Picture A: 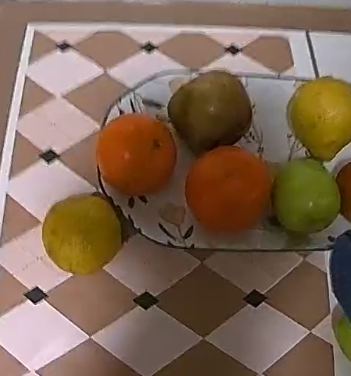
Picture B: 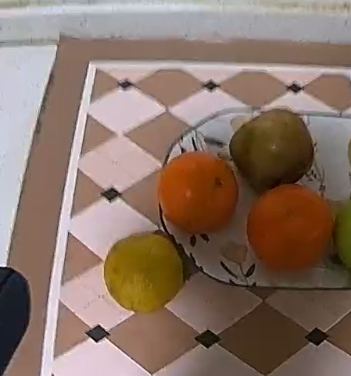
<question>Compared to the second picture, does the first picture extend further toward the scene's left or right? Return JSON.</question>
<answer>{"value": "right"}</answer>
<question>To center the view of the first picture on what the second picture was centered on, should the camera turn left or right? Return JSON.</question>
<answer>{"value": "left"}</answer>
